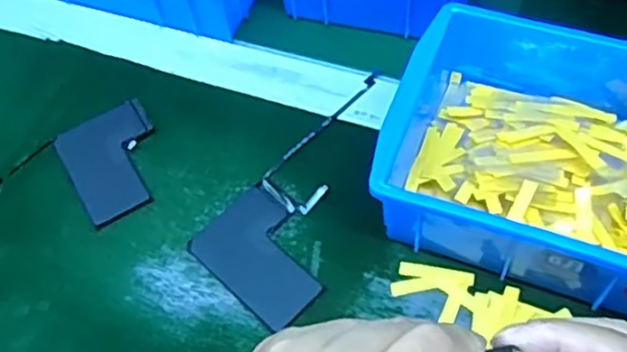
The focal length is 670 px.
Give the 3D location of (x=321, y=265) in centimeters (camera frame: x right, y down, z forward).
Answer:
(0.4, 5.0, 37.1)

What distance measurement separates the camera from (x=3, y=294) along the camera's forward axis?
376 millimetres

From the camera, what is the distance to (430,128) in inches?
15.52

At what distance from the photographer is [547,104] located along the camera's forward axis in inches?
15.38

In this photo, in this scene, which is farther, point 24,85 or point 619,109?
point 24,85

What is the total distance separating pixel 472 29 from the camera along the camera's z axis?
40.5 centimetres

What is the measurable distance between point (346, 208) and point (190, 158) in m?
0.105

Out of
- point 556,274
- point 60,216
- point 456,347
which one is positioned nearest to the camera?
point 456,347

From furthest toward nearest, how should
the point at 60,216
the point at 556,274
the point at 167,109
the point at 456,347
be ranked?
the point at 167,109 → the point at 60,216 → the point at 556,274 → the point at 456,347

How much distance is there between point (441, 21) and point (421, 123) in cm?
6.1

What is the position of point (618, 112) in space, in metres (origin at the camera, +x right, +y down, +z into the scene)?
(0.178, -0.037, 0.389)

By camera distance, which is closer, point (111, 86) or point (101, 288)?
point (101, 288)

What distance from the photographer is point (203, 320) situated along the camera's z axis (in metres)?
0.360

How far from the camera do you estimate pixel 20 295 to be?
0.375 m

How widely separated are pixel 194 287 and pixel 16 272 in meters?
0.106

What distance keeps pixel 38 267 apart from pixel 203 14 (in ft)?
0.637

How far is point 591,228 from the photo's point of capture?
13.53 inches

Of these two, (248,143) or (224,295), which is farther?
(248,143)

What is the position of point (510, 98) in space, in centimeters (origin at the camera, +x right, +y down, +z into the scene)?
(11.7, -4.6, 39.6)

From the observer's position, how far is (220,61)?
1.520ft

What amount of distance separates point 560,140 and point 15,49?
0.372 m

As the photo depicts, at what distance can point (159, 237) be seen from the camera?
389mm

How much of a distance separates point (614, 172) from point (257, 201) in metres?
0.201
